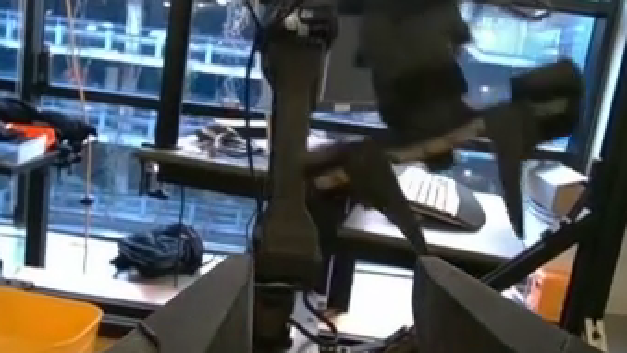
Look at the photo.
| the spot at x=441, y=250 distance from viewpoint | 1.07 m. |
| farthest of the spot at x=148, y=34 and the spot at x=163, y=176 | The spot at x=148, y=34. |
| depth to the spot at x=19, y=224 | 3.30 m. |
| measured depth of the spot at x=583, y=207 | 0.68 m. |
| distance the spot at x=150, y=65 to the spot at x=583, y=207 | 3.06 m. |
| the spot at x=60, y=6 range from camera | 3.34 m. |
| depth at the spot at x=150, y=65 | 3.40 m. |
